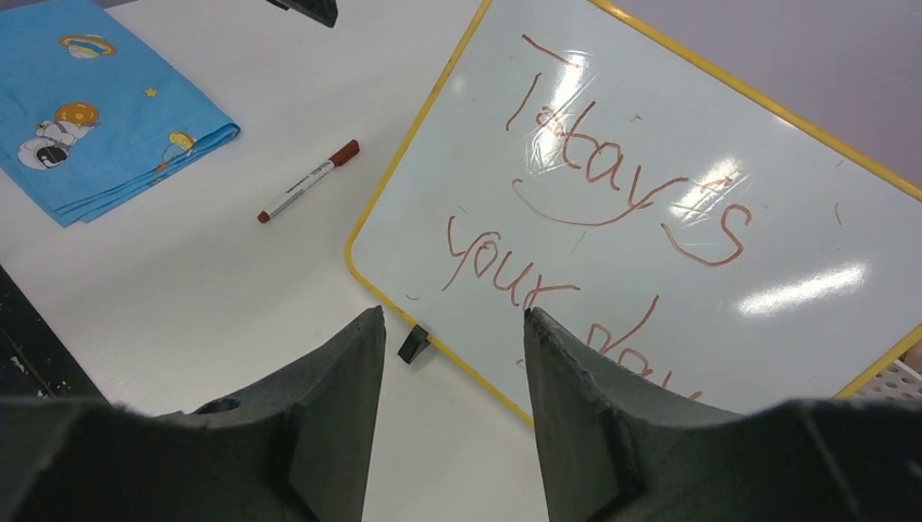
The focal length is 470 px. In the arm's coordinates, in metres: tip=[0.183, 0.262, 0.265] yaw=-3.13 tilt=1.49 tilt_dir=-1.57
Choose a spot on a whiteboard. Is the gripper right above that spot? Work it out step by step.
Whiteboard: at (609, 190)
Going straight down, the gripper lands at: (389, 470)
Offset right in the picture ≈ 0.124 m
Offset up in the picture ≈ 0.153 m
Picture right, in the arm's axes = (cos(yaw), sin(yaw)) = (cos(-3.13), sin(-3.13)) = (-1.000, -0.012)
Picture up, in the arm's axes = (-sin(yaw), cos(yaw)) = (0.012, -1.000)
Move = offset right × picture right + offset up × picture up = 0.124 × (-1.000, -0.012) + 0.153 × (0.012, -1.000) = (-0.122, -0.154) m
New position = tip + move = (0.183, 0.262) + (-0.122, -0.154) = (0.061, 0.108) m
Length of the move = √((-0.122)² + (-0.154)²) = 0.196 m
Lined up (within 0.02 m)? 0.196 ≥ 0.02, so no
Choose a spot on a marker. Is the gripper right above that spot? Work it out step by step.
Marker: at (347, 152)
Going straight down, the gripper lands at: (389, 470)
Offset right in the picture ≈ -0.073 m
Offset up in the picture ≈ 0.315 m
Picture right, in the arm's axes = (cos(yaw), sin(yaw)) = (cos(-3.13), sin(-3.13)) = (-1.000, -0.012)
Picture up, in the arm's axes = (-sin(yaw), cos(yaw)) = (0.012, -1.000)
Move = offset right × picture right + offset up × picture up = -0.073 × (-1.000, -0.012) + 0.315 × (0.012, -1.000) = (0.077, -0.314) m
New position = tip + move = (0.183, 0.262) + (0.077, -0.314) = (0.260, -0.052) m
Length of the move = √(0.077² + (-0.314)²) = 0.323 m
Lined up (within 0.02 m)? 0.323 ≥ 0.02, so no
